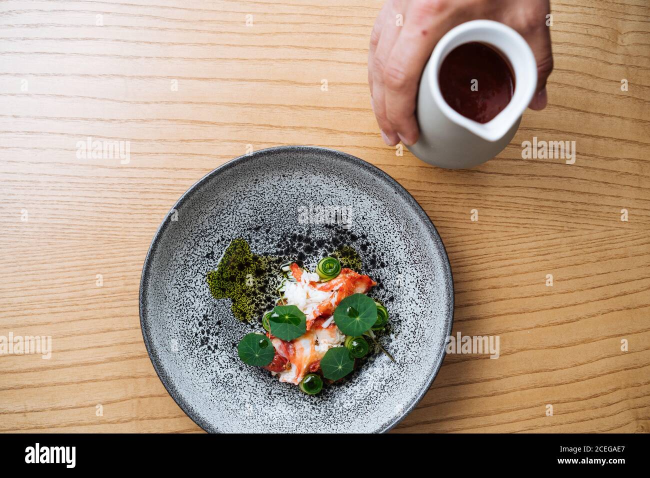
I'm about to grab the speckled ceramic bowl. How wide is it, in millimetres? Answer in JSON.
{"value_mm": 254}
Would the white ceramic pitcher make it through a 40 mm-wide passage? Answer in JSON.
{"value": false}
How wide is the green moss-like garnish at 246,280 from the gripper's point of view, in millimetres? Answer in JSON.
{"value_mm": 63}
